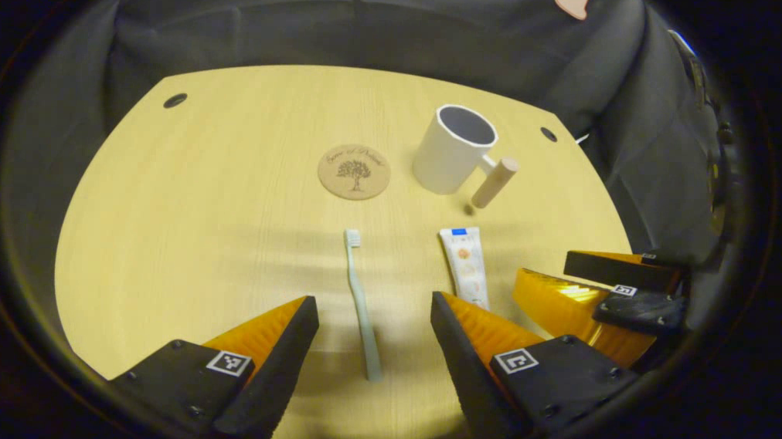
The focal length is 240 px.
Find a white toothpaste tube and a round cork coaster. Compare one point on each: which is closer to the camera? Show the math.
White toothpaste tube: at (463, 245), depth ~ 25.5 cm
Round cork coaster: at (353, 167), depth ~ 33.1 cm
Comparison: 25.5 < 33.1
Answer: white toothpaste tube
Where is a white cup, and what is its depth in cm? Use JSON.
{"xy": [460, 140], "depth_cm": 24.5}
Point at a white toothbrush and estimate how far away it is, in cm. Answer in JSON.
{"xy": [374, 373], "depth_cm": 16.9}
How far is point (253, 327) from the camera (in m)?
0.095
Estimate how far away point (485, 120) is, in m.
0.278
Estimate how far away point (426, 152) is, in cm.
29.9
